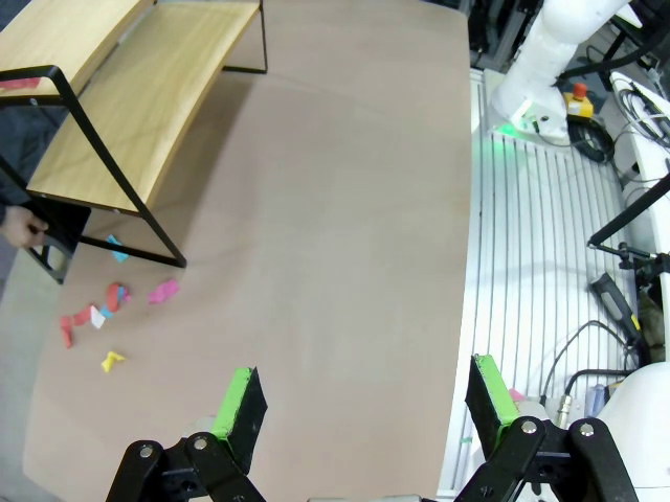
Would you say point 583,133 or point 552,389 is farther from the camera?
point 583,133
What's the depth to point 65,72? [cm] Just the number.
20.1
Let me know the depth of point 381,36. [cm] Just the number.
72.7
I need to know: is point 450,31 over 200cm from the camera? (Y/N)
N
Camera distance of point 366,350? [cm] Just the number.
48.3
